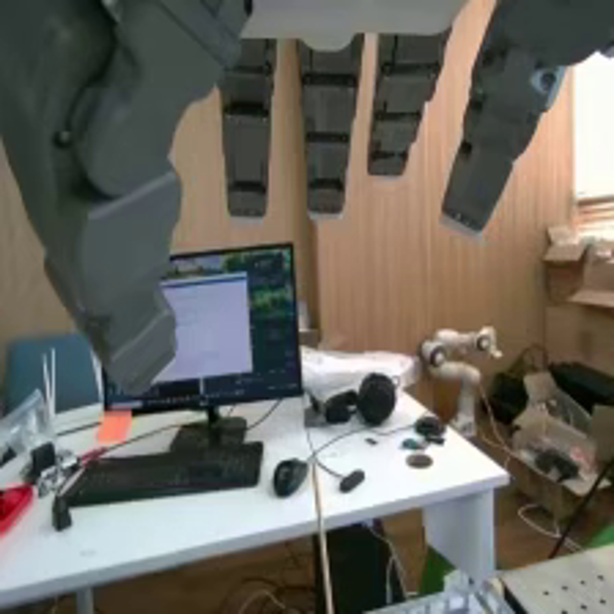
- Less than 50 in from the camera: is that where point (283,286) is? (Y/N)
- Y
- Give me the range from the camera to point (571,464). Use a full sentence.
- Relative to the camera, point (571,464) sits at a depth of 1842 mm.
